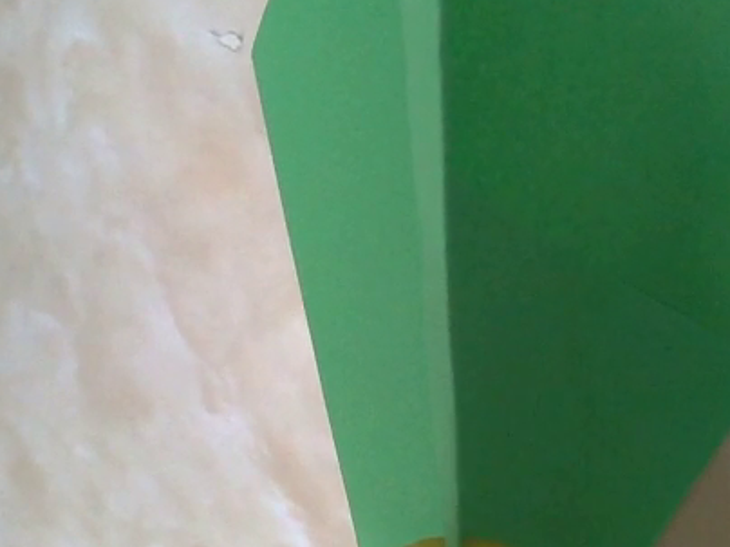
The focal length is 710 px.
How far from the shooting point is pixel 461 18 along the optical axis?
3.69 inches

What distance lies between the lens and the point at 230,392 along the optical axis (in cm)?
13.6

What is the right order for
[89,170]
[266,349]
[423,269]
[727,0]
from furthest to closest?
1. [89,170]
2. [266,349]
3. [423,269]
4. [727,0]

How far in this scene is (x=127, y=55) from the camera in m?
0.148

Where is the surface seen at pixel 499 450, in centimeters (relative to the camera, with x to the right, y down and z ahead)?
(1.8, 2.4, 9.3)

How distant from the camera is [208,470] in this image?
13.9 centimetres

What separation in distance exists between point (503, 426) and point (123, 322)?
3.51 inches

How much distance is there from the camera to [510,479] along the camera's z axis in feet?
0.303

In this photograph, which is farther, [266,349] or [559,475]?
[266,349]

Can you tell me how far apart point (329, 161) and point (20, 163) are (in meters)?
0.085

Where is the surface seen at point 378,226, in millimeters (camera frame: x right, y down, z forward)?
(2, -7, 111)

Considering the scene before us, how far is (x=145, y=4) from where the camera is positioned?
144 millimetres

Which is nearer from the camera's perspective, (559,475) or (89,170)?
(559,475)

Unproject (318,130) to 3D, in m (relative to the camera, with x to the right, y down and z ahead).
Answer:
(-0.007, -0.023, 0.120)

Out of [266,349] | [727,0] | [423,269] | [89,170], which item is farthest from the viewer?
[89,170]

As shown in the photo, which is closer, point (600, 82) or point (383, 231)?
point (600, 82)

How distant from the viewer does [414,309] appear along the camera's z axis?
0.106 m

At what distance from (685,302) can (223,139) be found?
8.7 centimetres

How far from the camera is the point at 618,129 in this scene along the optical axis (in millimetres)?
84

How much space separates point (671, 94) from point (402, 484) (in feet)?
0.222

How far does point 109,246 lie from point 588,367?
4.10 inches

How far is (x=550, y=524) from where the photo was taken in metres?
0.092

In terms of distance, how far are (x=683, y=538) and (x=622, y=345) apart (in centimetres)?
3.0
